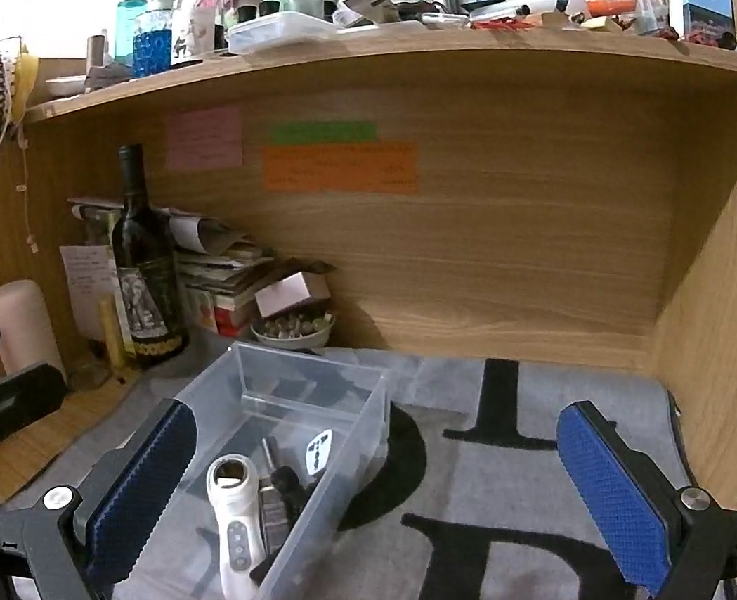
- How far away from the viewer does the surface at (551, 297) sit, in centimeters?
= 51.7
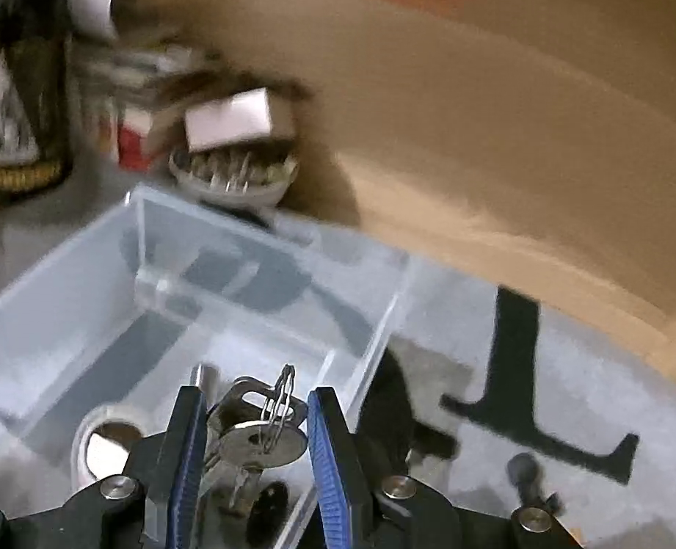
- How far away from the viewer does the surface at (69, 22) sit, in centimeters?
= 24.8
